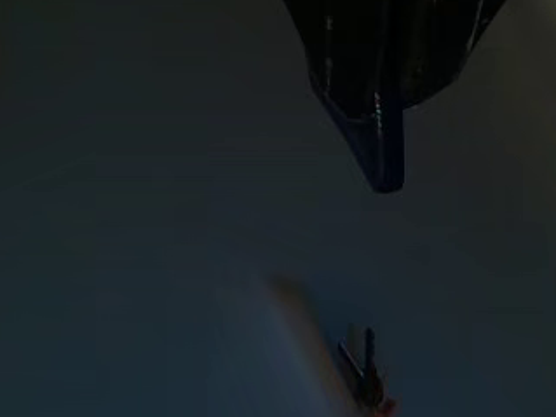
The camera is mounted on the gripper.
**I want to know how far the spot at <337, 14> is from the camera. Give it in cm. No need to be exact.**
approx. 8 centimetres

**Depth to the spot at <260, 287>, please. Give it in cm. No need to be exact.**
approx. 43 centimetres

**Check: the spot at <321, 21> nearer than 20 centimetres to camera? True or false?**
true

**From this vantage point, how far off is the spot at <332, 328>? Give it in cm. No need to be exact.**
approx. 45 centimetres

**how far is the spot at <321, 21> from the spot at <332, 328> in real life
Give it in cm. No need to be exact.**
approx. 38 centimetres

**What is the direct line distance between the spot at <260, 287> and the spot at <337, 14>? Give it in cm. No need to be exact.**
approx. 36 centimetres

